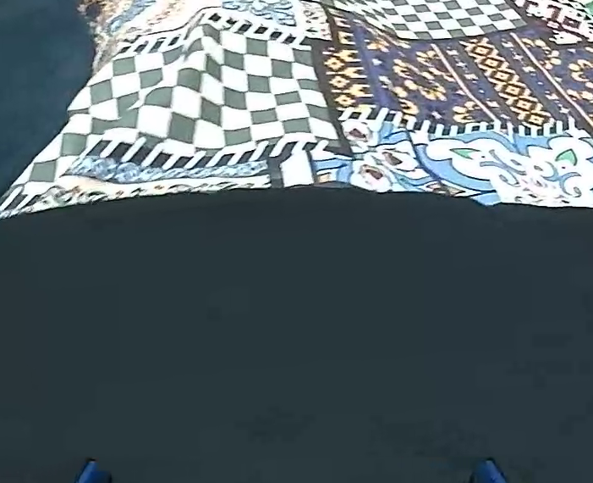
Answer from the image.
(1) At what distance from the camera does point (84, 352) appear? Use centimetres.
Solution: Along the camera's viewing axis, point (84, 352) is 14 centimetres out.
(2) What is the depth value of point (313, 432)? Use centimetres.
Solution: Point (313, 432) is at a depth of 12 centimetres.
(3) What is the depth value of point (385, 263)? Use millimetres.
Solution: Point (385, 263) has a depth from the camera of 169 millimetres.
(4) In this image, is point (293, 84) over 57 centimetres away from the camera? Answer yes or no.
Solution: no
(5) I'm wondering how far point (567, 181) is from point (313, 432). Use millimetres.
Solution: The direct distance between point (313, 432) and point (567, 181) works out to 232 millimetres.
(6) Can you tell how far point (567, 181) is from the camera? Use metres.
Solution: Point (567, 181) has a depth from the camera of 0.28 metres.
